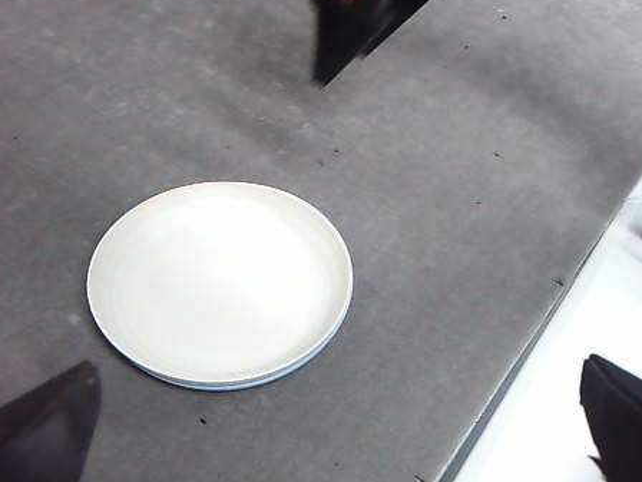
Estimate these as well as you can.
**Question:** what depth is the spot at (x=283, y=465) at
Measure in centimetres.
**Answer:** 45.9 centimetres

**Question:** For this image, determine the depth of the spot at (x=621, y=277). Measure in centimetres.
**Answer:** 57.2 centimetres

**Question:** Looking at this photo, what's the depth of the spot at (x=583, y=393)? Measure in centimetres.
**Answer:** 12.0 centimetres

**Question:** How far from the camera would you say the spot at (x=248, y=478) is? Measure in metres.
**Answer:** 0.453 metres

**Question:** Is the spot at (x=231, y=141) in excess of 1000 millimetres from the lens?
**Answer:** No

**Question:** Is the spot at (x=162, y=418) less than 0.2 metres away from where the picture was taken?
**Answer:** No

